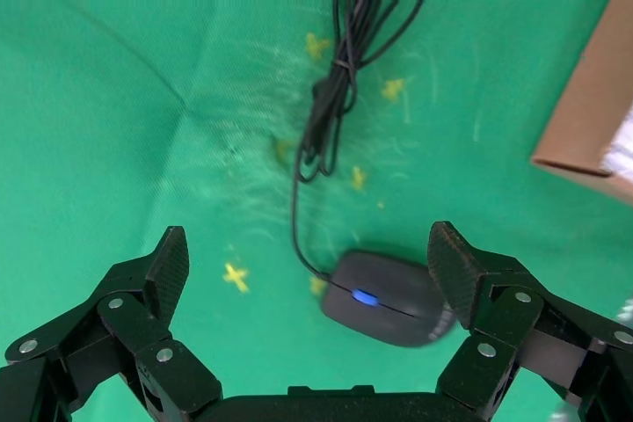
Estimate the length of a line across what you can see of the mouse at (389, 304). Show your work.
Physical size ≈ 6.1 cm
Endpoints: (378, 339), (403, 260)
Size in pixels = √((403 - 378)² + (339 - 260)²) = 83 px
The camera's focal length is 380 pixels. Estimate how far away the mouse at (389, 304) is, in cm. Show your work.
Distance = focal length · physical size / size in pixels = 380 · 6.1 / 83 = 27.9 cm
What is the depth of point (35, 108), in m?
0.194
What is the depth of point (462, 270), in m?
0.122
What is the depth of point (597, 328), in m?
0.091
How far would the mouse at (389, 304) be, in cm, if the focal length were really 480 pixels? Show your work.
Distance = focal length · physical size / size in pixels = 480 · 6.1 / 83 = 35.3 cm
